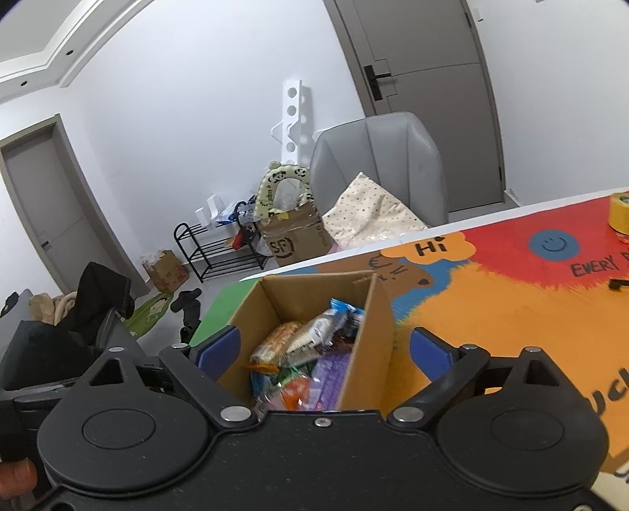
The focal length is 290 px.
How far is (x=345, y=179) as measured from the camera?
1037 millimetres

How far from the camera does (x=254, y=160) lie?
191.5 cm

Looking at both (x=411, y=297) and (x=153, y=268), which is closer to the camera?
(x=411, y=297)

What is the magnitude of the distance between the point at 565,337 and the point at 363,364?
24.7cm

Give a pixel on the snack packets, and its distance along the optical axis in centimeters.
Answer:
(306, 341), 30.1 centimeters

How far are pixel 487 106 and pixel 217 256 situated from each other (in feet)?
7.615

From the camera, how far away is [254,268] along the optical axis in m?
2.219

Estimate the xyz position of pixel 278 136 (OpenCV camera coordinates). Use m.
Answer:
(-0.278, -0.773, 1.725)

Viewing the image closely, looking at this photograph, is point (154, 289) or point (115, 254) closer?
point (115, 254)

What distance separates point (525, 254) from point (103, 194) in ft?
9.740

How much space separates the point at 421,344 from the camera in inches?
4.74

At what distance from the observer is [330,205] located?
40.95 inches

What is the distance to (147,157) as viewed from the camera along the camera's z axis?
1949mm

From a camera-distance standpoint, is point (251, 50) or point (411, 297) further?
point (251, 50)

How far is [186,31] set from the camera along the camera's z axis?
4.587 ft

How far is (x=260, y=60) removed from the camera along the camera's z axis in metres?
1.529

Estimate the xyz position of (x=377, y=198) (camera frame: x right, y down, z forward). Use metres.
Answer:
(0.189, -0.211, 0.988)

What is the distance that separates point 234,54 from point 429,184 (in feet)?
5.106
